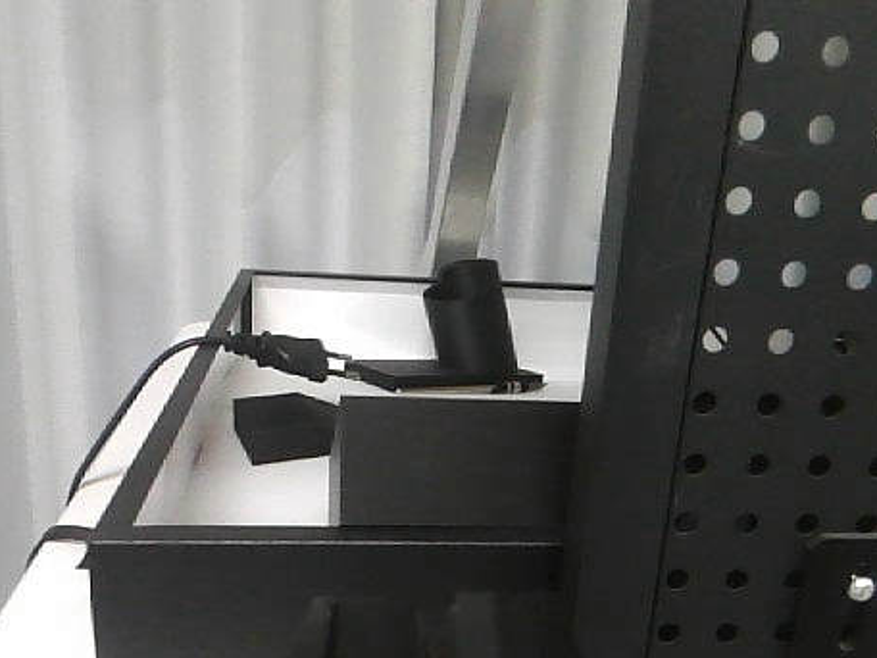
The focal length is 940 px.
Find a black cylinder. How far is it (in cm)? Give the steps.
Position in the image: (466, 308)
Endpoints: (457, 263), (478, 372)
Apparent size = √((478 − 457)² + (372 − 263)²) = 111 px
Actual size ≈ 7.5 cm
Distance from the camera = focal length × actual size / apparent size = 940 × 7.5 / 111 = 63.5 cm
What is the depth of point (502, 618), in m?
0.101
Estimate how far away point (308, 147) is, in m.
0.901
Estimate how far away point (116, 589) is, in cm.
26.9
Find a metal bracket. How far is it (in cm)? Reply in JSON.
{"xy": [860, 576], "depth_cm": 24.4}
